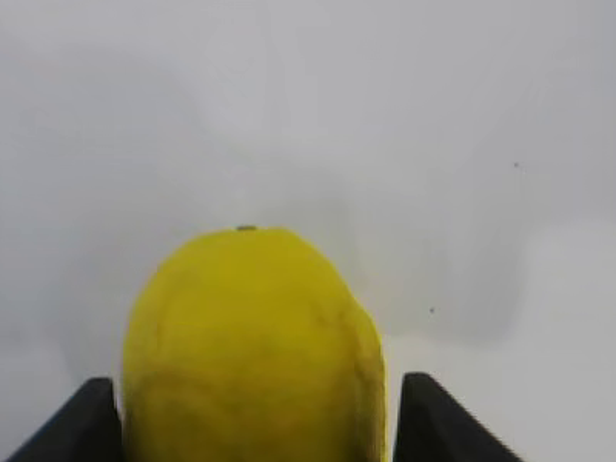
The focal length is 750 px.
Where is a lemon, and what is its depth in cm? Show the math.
Pixel: (253, 373)
Edge pixels: (125, 432), (384, 428)
Apparent size = sqrt((384 - 125)^2 + (432 - 428)^2) = 259 px
True size: about 4.0 cm
Depth = focal length * true size / apparent size = 750 * 4.0 / 259 = 11.6 cm
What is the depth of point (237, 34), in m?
0.158
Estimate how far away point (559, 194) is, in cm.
14.7
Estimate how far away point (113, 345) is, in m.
0.165
